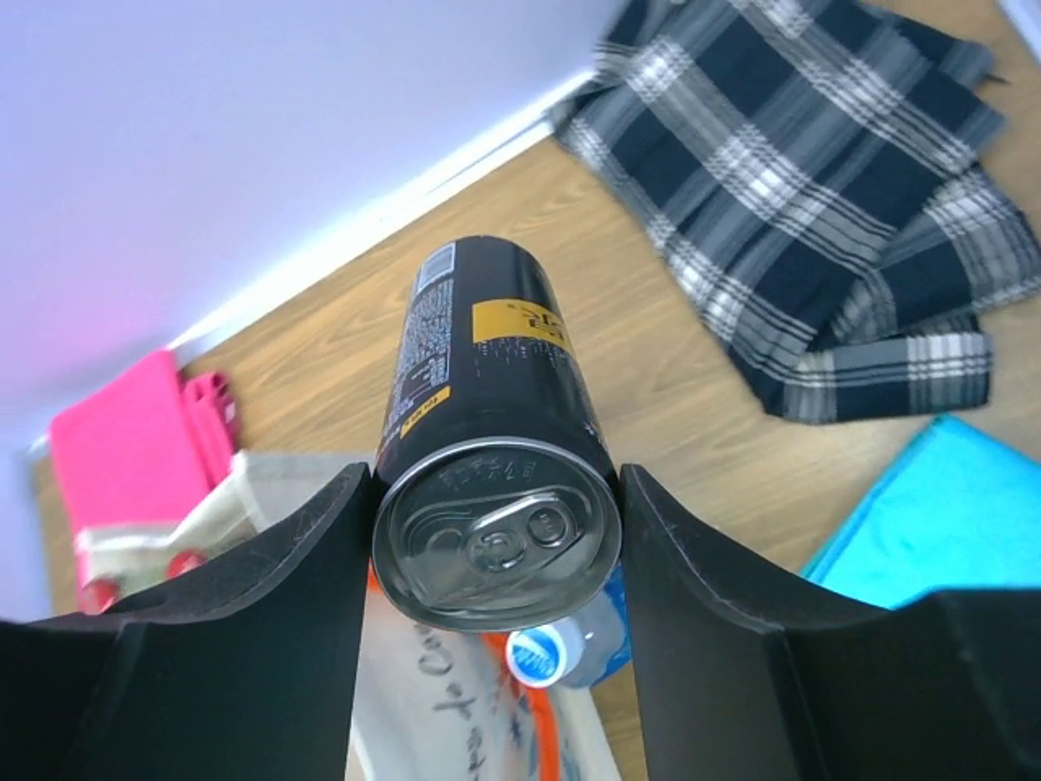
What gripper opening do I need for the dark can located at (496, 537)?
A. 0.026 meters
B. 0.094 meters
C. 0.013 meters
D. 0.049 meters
D.
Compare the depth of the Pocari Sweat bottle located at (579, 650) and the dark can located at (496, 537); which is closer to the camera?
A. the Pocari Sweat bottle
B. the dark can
B.
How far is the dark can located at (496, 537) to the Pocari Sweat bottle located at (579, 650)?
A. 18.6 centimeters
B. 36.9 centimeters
A.
